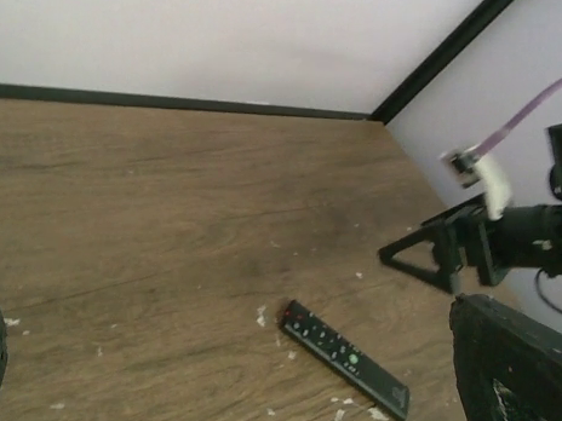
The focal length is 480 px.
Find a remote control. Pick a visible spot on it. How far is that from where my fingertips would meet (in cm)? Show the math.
Where the fingertips would meet: pixel (225, 325), depth ≈ 9.5 cm
Remote control: pixel (299, 323), depth ≈ 47.5 cm
Forward = object depth − fingertip depth = 47.5 − 9.5 = 38.0 cm
Right of the fingertips ≈ 7.6 cm
Down from the fingertips ≈ 13.7 cm
Distance = √(forward² + right² + down²) = √(38.0² + 7.6² + 13.7²) = 41.1 cm
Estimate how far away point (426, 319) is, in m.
0.60
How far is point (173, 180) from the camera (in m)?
0.54
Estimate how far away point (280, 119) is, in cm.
74.2
